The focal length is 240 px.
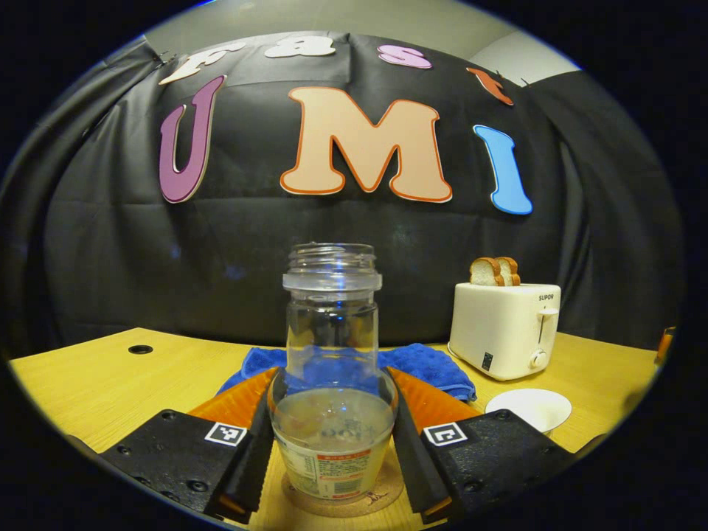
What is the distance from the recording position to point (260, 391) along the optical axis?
102mm

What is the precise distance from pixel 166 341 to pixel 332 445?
1.663ft

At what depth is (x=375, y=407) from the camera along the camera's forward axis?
0.295 feet

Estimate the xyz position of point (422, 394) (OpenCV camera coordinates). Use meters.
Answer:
(0.038, 0.078, 0.106)

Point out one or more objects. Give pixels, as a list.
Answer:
- water bottle (332, 369)
- wooden table (83, 372)
- teacup (528, 409)
- round cork coaster (370, 501)
- toaster (505, 328)
- blue cloth (426, 365)

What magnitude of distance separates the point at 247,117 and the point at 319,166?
0.247 meters

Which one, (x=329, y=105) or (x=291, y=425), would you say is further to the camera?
(x=329, y=105)

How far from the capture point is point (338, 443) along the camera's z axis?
0.239ft

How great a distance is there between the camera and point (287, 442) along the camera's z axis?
7.4 cm

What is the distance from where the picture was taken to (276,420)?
81mm

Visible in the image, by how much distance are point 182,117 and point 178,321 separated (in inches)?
24.60

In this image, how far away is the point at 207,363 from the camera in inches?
12.11

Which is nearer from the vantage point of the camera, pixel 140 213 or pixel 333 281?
pixel 333 281

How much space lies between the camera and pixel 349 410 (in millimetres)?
85

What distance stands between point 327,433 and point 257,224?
0.431 m

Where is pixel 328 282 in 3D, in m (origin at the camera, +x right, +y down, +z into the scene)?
(-0.009, 0.007, 0.086)

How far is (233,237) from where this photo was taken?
1.380 ft
